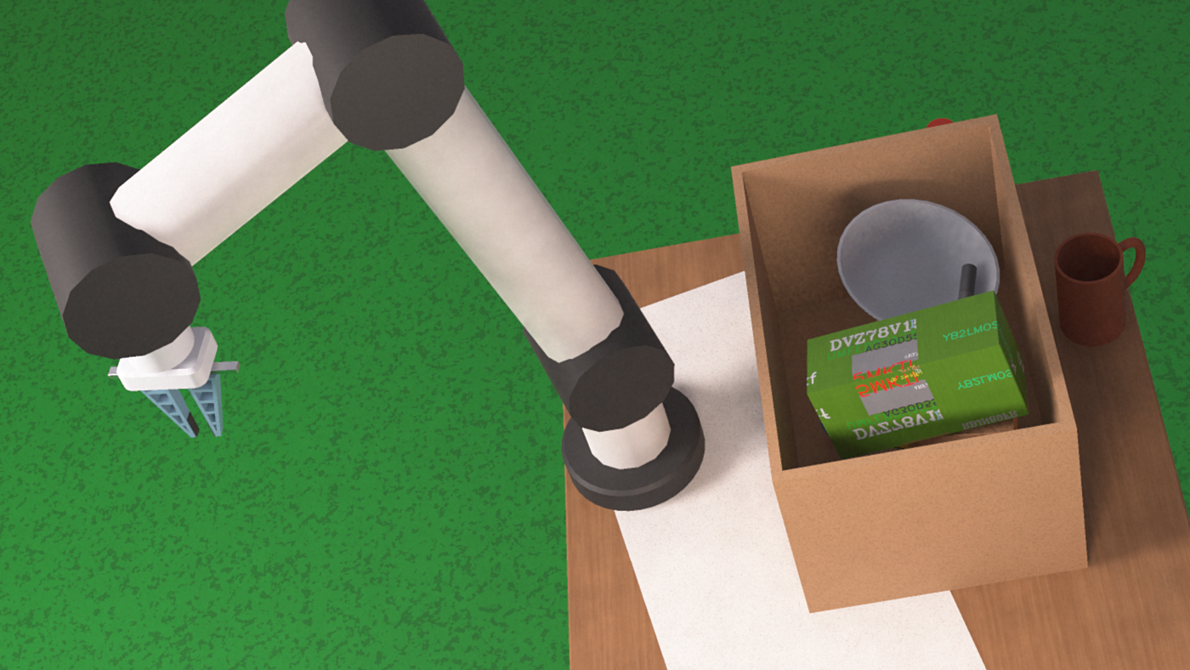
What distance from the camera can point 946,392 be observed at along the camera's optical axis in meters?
1.750

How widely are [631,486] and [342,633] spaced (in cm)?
127.8

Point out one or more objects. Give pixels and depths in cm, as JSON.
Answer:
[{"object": "battery", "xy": [967, 281], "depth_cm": 191.7}, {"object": "box", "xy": [916, 376], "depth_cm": 174.0}]

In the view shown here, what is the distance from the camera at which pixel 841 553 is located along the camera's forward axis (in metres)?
1.834

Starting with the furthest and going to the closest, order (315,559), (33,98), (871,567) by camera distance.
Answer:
(33,98) > (315,559) > (871,567)

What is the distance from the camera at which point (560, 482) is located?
325.2cm

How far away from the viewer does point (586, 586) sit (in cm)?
198.7

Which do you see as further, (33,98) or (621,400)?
(33,98)

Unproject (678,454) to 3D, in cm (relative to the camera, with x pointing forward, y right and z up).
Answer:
(201.7, 8.3, -11.9)

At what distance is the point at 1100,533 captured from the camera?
1.893 meters

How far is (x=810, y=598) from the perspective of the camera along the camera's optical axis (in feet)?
6.200

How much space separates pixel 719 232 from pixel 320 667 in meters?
1.011

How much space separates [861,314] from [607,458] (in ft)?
1.043

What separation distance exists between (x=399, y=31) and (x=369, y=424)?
76.64 inches

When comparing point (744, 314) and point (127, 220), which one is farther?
point (744, 314)

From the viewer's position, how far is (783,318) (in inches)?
84.09

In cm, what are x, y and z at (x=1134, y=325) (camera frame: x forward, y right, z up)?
(203.2, 54.0, 1.0)

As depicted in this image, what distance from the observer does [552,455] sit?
329.0 centimetres
